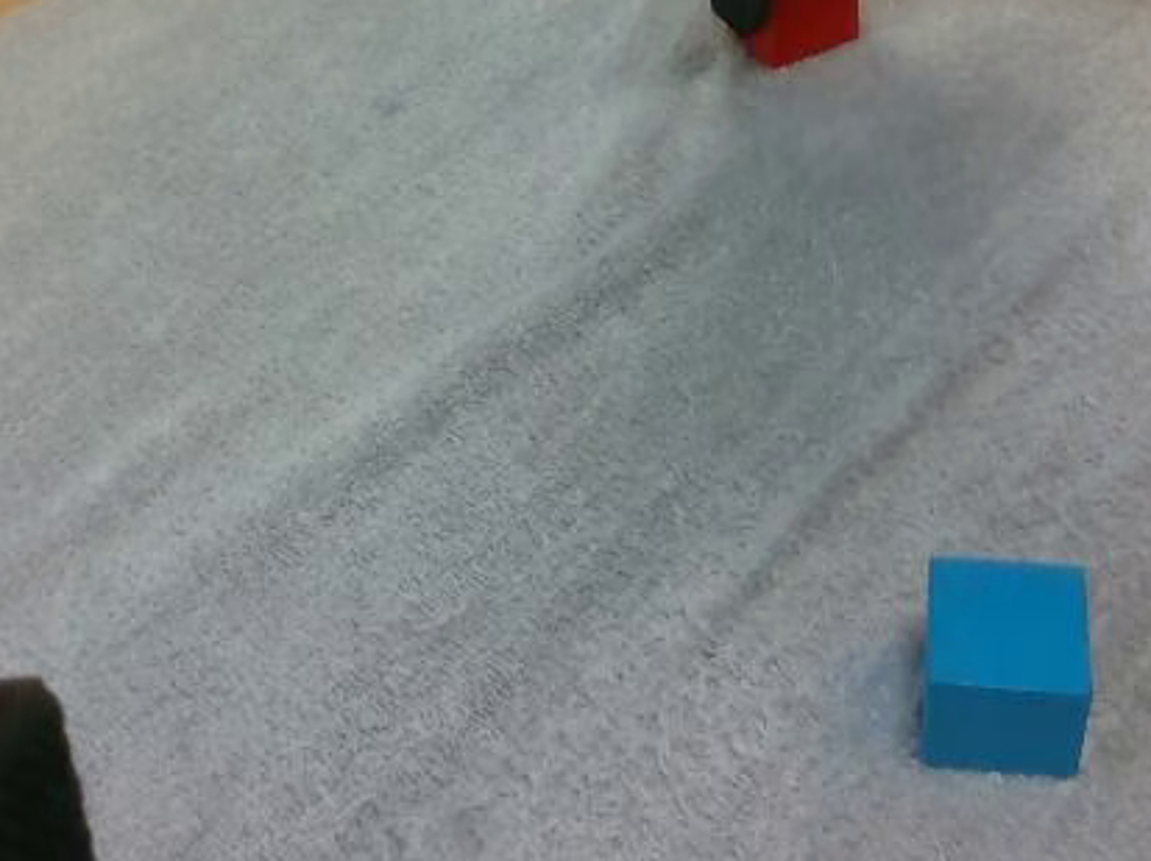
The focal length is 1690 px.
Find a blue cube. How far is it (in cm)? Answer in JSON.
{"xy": [1007, 636], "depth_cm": 42.2}
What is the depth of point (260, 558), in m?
0.513
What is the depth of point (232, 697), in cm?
48.0
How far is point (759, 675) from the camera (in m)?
0.466
